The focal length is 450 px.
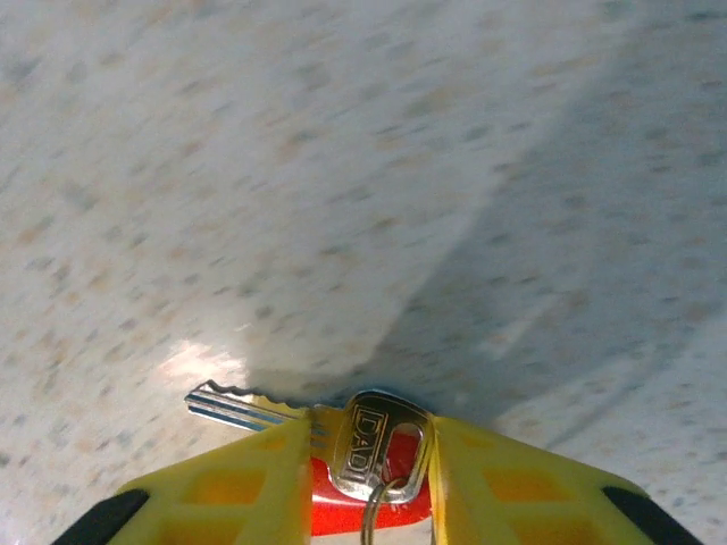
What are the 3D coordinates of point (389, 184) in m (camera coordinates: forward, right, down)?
(0.083, 0.004, -0.017)

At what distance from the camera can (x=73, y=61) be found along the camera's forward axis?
0.080 metres

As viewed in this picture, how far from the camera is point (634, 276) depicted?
0.283ft

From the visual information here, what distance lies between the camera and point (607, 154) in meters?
0.081

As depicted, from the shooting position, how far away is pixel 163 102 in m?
0.081

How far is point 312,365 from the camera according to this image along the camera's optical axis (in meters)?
0.093

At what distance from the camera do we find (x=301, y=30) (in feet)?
0.254

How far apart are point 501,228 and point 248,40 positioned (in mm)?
57

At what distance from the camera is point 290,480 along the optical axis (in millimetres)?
68

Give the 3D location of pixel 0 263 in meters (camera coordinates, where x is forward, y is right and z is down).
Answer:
(0.090, -0.074, -0.003)

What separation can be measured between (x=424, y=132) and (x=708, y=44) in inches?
1.99

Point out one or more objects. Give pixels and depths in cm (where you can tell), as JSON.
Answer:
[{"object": "key", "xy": [341, 432], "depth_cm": 9.4}, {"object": "red keyring", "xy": [352, 511]}]

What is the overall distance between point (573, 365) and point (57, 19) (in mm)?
117

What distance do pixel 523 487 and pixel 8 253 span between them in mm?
107

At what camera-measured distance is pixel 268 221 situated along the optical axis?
8.6cm
